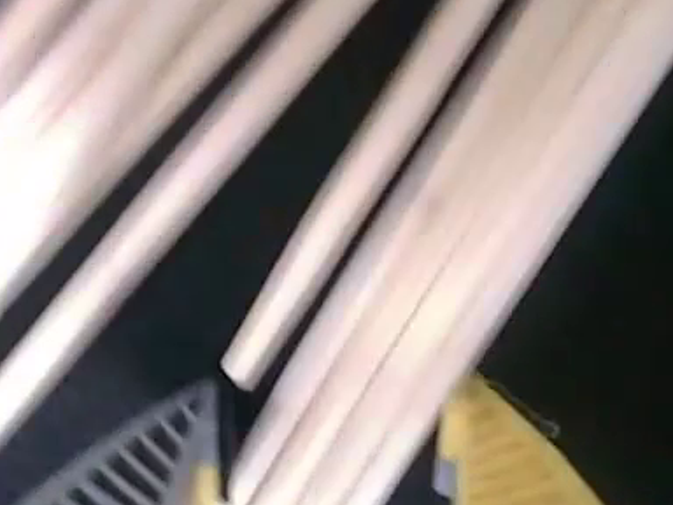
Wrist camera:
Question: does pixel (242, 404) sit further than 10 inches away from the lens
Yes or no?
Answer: No

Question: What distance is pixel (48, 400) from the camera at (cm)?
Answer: About 12.4 centimetres

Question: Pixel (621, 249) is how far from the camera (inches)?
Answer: About 4.8 inches

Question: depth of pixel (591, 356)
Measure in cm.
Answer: About 12.6 centimetres

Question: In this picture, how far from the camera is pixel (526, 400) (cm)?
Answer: About 12.8 centimetres

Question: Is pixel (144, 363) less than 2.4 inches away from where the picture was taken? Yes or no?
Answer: No

